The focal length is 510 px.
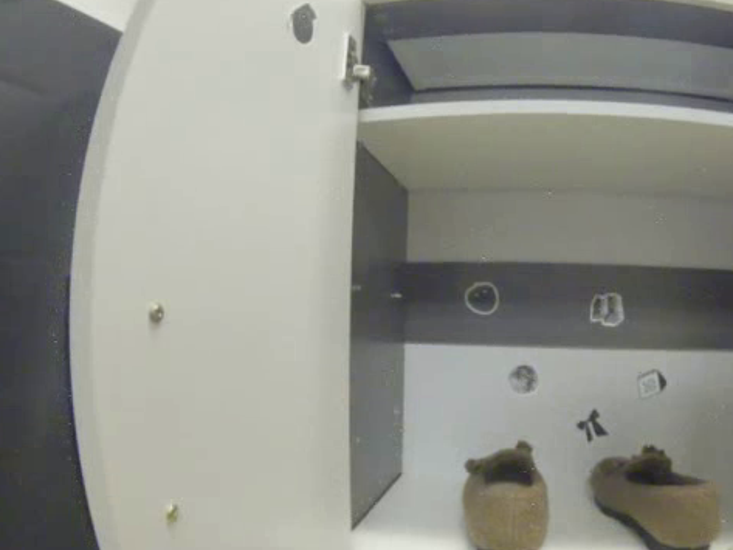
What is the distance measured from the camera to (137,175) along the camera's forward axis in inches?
7.30

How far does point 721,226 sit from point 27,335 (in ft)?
3.929

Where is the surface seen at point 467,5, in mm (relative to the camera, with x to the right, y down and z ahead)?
(97, -326, 441)

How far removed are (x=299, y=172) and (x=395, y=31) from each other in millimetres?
311

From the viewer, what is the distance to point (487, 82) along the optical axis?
0.628m

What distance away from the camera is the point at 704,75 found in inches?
19.38

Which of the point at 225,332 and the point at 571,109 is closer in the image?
the point at 225,332

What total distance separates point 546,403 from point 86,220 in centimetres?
59.3

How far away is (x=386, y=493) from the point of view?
56.5cm

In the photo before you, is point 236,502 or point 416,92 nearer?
point 236,502

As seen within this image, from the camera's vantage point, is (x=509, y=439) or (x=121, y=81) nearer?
(x=121, y=81)

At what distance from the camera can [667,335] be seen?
22.05 inches

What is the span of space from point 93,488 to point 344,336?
0.873 ft

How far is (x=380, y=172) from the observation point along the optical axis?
544mm

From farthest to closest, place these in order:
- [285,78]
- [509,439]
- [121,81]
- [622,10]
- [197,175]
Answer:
1. [509,439]
2. [622,10]
3. [285,78]
4. [197,175]
5. [121,81]

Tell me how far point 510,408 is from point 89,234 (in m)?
0.579

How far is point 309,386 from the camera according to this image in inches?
13.21

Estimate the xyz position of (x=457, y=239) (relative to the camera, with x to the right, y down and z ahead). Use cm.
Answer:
(12.2, -5.6, 65.9)

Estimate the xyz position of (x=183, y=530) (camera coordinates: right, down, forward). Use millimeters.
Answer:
(-90, 134, 194)

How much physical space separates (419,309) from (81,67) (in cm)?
104.1

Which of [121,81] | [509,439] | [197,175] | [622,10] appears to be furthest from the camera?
[509,439]

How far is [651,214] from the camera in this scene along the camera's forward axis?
1.920 feet

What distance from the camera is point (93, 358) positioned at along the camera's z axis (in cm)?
16.2
